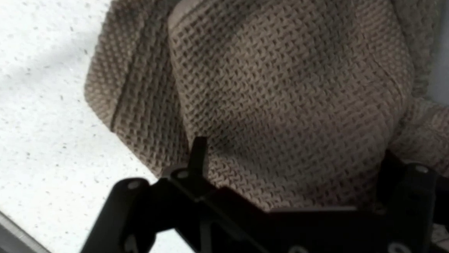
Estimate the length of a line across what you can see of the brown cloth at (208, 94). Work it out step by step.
Physical size ≈ 17.8 cm
Opposite edges: (85, 94), (424, 94)
Size in the image = 424 − 85 = 339 px
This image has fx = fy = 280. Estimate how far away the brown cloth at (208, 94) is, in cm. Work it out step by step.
Depth = focal length × physical size / size in the image = 280 × 17.8 / 339 = 14.7 cm
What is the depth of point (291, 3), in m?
0.127
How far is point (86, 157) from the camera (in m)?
0.208
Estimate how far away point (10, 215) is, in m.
0.254
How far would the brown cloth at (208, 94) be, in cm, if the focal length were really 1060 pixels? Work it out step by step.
Depth = focal length × physical size / size in the image = 1060 × 17.8 / 339 = 55.7 cm
